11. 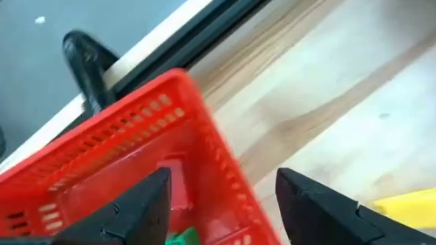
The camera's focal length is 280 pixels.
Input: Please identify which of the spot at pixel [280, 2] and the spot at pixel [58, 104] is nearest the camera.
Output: spot at pixel [280, 2]
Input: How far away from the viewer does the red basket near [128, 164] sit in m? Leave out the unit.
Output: 0.205
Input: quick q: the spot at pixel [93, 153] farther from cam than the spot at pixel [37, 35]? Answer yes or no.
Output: no
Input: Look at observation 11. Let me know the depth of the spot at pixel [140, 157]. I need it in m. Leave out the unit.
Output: 0.204
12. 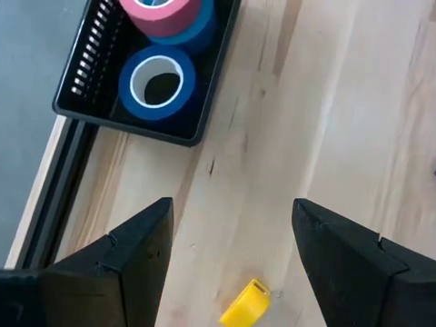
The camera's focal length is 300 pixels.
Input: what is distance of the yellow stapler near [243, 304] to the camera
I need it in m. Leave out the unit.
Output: 0.199
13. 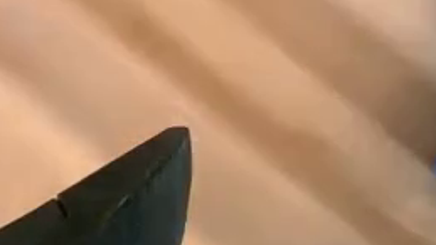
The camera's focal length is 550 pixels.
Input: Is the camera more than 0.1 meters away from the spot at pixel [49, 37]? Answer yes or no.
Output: yes
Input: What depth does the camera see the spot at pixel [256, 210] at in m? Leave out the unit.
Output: 0.244
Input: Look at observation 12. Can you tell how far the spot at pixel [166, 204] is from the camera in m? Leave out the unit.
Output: 0.101
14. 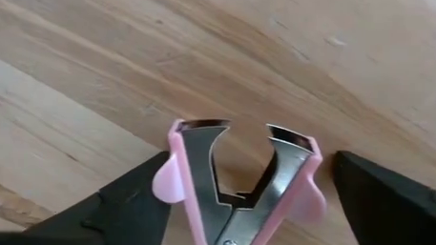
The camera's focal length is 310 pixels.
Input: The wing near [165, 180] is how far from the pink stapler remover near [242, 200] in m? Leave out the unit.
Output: 0.025
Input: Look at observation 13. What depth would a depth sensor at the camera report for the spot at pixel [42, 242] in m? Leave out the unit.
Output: 0.067
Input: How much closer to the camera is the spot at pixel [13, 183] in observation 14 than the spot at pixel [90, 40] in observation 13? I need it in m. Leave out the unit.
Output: 0.123
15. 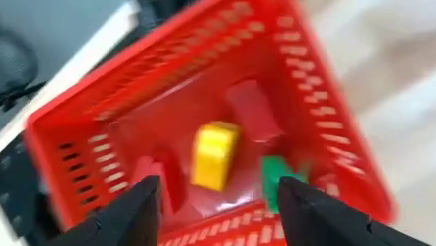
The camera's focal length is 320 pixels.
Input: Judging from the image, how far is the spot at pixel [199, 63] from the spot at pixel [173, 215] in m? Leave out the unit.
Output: 0.095
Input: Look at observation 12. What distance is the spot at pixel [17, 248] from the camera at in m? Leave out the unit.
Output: 0.237
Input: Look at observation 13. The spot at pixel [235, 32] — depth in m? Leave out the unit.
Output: 0.245
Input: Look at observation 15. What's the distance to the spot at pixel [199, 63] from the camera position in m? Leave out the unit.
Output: 0.186
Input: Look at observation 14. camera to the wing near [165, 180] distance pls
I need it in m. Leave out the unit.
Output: 0.090
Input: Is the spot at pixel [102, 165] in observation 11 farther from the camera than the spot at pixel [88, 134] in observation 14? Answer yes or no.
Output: yes
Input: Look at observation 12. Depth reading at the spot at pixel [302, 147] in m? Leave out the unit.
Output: 0.231
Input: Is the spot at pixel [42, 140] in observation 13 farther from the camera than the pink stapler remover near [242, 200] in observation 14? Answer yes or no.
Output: yes
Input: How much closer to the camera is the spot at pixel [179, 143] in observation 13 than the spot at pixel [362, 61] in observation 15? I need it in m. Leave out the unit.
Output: 0.077
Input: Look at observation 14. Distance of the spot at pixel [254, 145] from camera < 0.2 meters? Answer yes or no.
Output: yes
